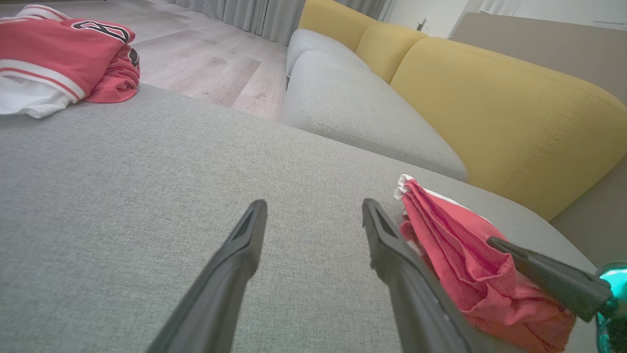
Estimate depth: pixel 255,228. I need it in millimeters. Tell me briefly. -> 87 mm, roughly.
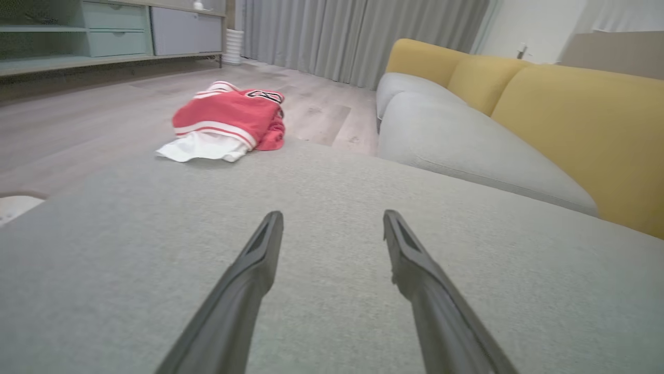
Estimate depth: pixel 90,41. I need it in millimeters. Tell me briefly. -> 1363 mm, roughly.
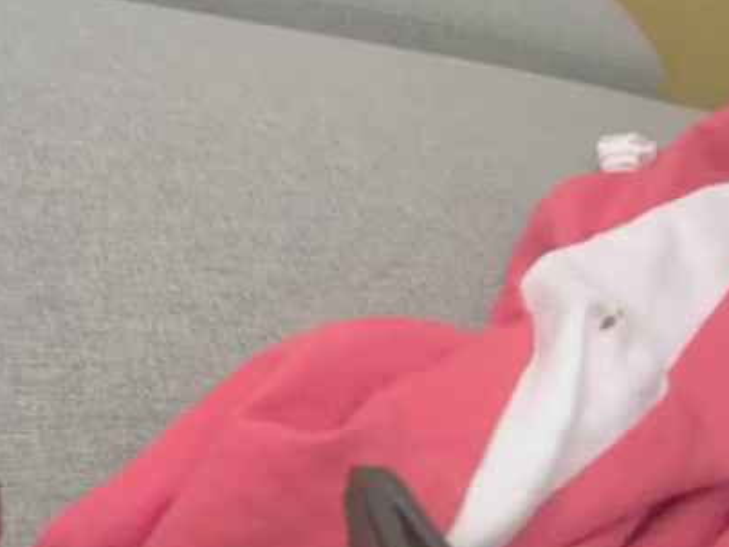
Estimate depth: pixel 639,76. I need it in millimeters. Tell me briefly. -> 763 mm, roughly.
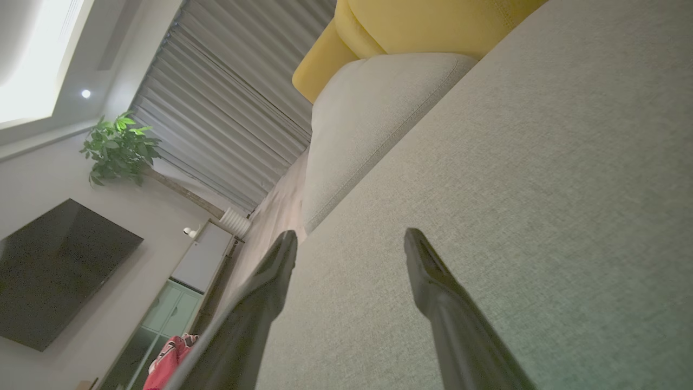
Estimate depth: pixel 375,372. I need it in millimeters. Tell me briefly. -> 191 mm, roughly.
